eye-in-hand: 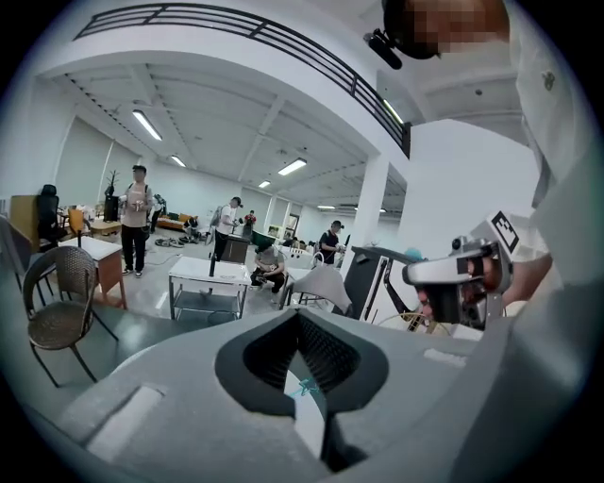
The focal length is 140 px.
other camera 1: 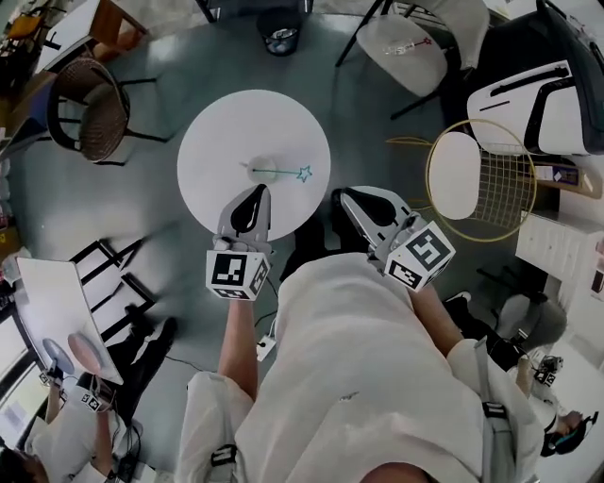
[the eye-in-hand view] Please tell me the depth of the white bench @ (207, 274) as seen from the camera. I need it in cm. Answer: 111 centimetres.
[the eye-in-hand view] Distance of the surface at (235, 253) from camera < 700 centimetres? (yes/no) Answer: Yes.
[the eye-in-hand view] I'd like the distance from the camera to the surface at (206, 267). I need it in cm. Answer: 122 centimetres.
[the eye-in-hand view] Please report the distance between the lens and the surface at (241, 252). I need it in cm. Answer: 335 centimetres.
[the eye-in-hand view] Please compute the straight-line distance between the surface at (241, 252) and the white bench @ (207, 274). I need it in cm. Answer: 232 centimetres.
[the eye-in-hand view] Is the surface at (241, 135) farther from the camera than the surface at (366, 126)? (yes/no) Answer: Yes.
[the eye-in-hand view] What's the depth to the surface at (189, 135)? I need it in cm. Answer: 246 centimetres.
